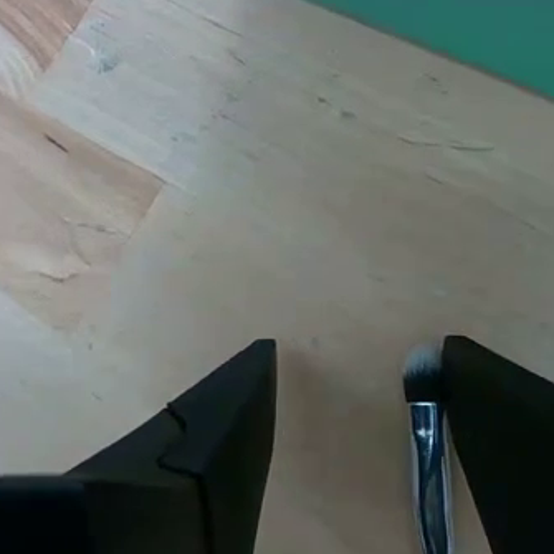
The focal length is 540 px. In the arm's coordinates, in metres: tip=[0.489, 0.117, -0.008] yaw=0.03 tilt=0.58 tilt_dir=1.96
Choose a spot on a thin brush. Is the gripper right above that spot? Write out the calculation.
Thin brush: at (424, 376)
Spot straight below the gripper: (374, 364)
Gap right in the picture ≈ 0.010 m
Gap up in the picture ≈ -0.002 m
Picture right, in the arm's axes = (cos(yaw), sin(yaw)) = (cos(0.03), sin(0.03)) = (1.000, 0.030)
Picture up, in the arm's axes = (-sin(yaw), cos(yaw)) = (-0.030, 1.000)
Move = gap right · picture right + gap up · picture up = 0.010 · (1.000, 0.030) + (-0.002) · (-0.030, 1.000) = (0.010, -0.002) m
New position = tip + move = (0.489, 0.117) + (0.010, -0.002) = (0.499, 0.115) m
Distance to move = √(0.010² + (-0.002)²) = 0.010 m
Lined up (within 0.02 m)? 0.010 < 0.02, so yes
